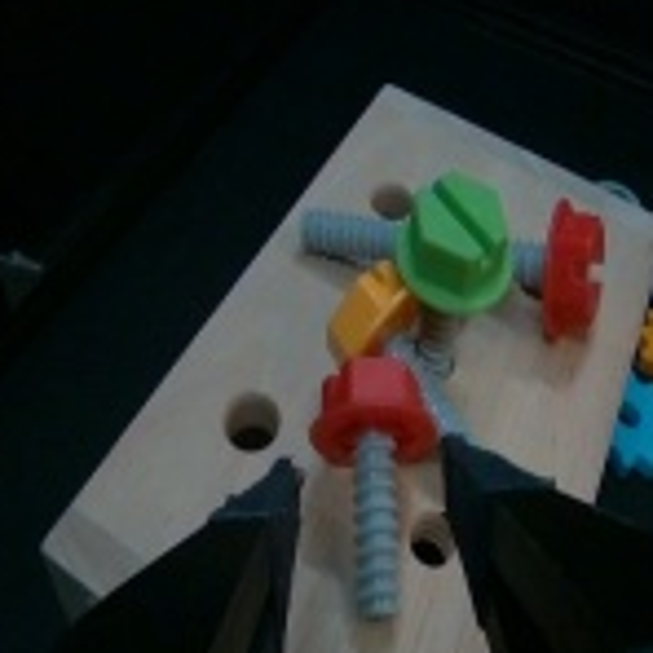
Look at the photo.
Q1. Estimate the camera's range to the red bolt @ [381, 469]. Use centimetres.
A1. 17 centimetres.

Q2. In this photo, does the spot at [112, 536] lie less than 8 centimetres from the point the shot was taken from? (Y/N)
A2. N.

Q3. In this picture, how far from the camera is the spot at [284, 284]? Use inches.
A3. 9 inches.

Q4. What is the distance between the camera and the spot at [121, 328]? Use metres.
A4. 0.37 metres.

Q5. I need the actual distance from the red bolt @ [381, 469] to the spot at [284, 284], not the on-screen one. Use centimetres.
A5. 7 centimetres.

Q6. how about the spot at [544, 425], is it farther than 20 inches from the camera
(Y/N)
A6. N.

